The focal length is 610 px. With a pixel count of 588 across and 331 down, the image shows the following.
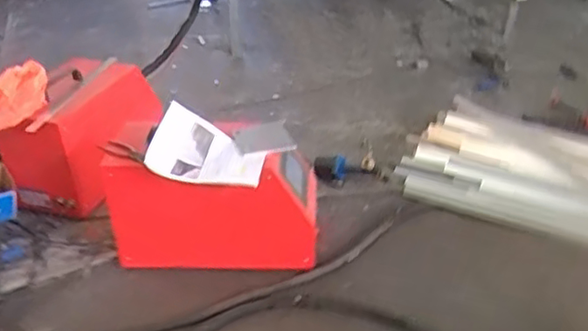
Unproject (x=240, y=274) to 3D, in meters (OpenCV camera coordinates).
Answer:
(-0.146, 0.301, 1.681)

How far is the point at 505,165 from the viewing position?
199.5 centimetres

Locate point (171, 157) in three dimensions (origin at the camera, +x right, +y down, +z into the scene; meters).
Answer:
(-0.298, -0.018, 1.520)

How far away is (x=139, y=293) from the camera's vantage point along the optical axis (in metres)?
1.68

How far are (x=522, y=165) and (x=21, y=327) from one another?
155.5 cm

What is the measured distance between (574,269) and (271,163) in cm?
93.9

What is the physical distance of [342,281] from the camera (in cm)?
169.0

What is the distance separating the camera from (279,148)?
5.230ft

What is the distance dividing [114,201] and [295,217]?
0.49 m

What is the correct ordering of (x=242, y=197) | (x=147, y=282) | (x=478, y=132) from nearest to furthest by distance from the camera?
1. (x=242, y=197)
2. (x=147, y=282)
3. (x=478, y=132)

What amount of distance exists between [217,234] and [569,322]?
3.173 feet

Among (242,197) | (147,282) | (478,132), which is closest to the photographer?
(242,197)

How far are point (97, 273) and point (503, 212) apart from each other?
124.5cm

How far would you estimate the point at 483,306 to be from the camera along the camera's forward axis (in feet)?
5.41

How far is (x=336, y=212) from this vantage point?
1959 mm

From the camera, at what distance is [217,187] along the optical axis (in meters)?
1.50

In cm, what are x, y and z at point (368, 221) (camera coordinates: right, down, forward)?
(23.5, 17.7, 191.5)

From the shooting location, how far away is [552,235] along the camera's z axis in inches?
72.78

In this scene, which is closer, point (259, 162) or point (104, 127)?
point (259, 162)

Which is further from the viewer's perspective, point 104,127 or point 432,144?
point 432,144

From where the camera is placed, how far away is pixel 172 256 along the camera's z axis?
1.68 m

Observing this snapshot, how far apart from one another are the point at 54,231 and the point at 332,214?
846 mm

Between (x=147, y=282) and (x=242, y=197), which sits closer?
(x=242, y=197)
